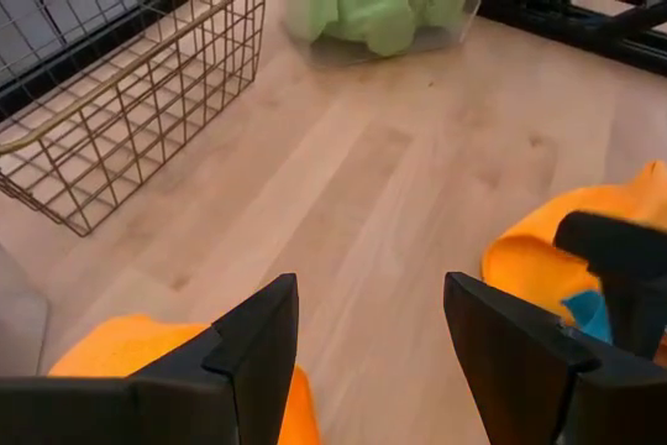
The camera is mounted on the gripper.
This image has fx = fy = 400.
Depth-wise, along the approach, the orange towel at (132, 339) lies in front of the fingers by 92 millimeters.
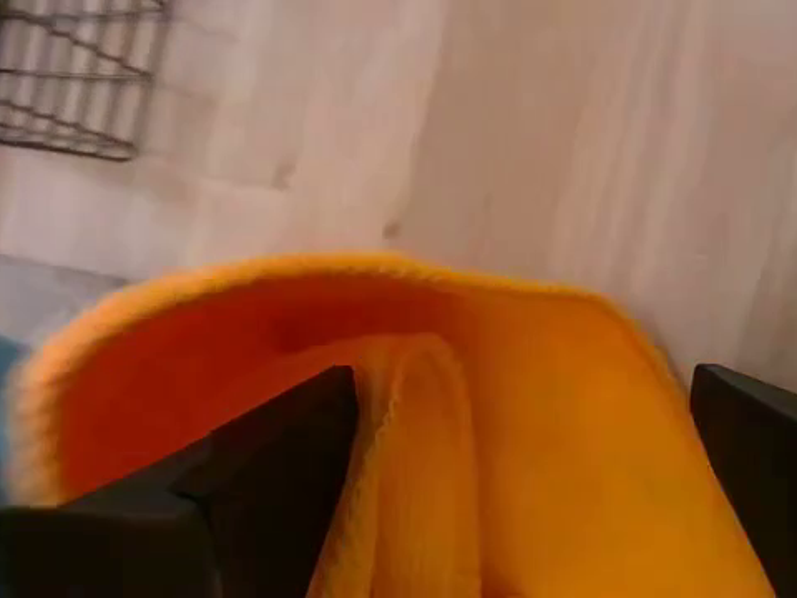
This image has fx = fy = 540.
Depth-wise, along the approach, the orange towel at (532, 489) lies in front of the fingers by 9 millimeters.
